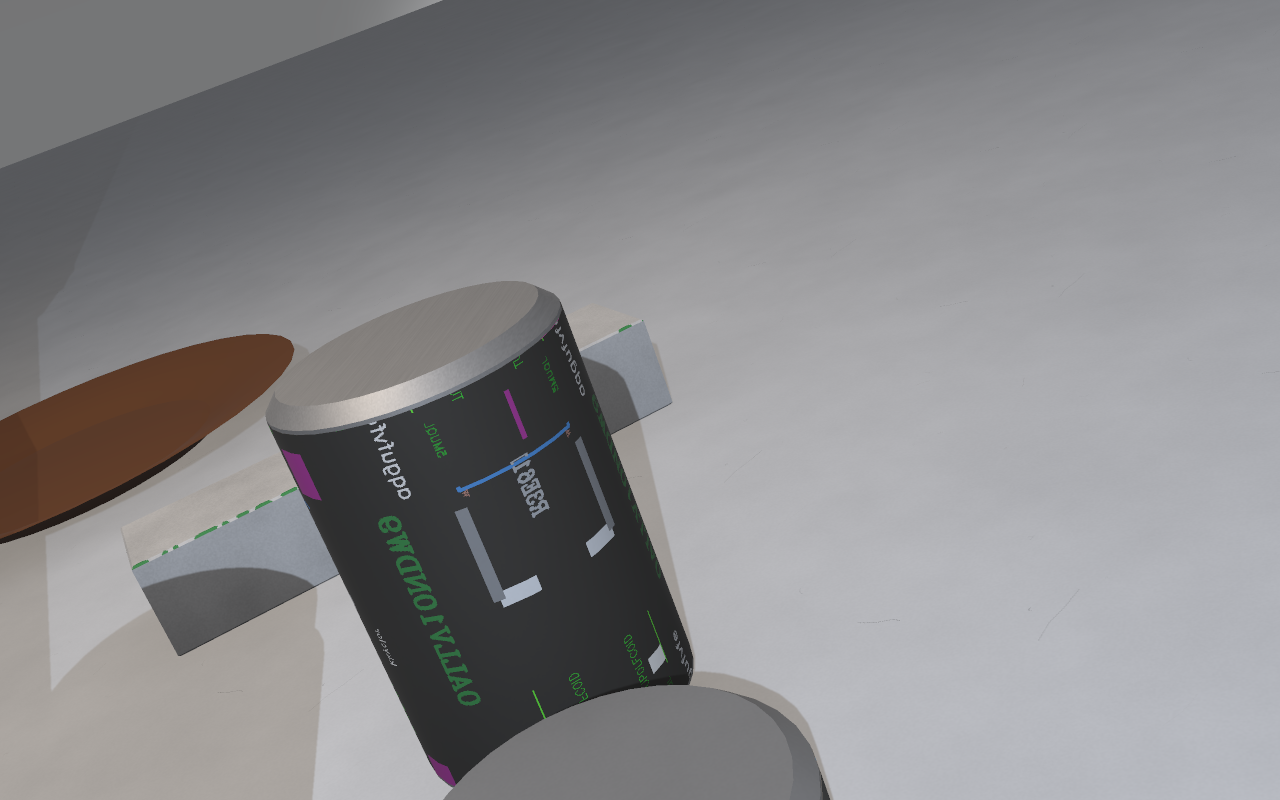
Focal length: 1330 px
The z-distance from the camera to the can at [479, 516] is 293 millimetres.
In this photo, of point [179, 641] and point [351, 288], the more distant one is point [351, 288].
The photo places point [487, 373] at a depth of 287 millimetres.
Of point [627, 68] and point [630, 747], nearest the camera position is point [630, 747].
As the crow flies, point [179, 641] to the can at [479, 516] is 219 millimetres.
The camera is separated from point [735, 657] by 350 millimetres.
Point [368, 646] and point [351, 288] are 528 millimetres apart.
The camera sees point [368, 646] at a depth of 425 millimetres.
